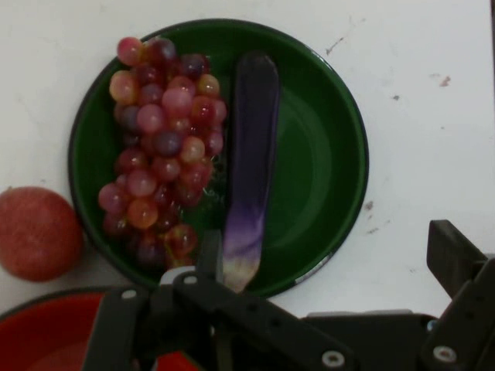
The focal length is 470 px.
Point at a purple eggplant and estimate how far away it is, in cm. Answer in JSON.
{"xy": [250, 154], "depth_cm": 33.3}
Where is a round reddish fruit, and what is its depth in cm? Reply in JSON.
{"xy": [34, 231], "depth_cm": 30.1}
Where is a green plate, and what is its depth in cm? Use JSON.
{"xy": [325, 154], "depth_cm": 37.4}
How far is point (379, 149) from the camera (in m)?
0.385
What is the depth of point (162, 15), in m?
0.401
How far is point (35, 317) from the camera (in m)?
0.300
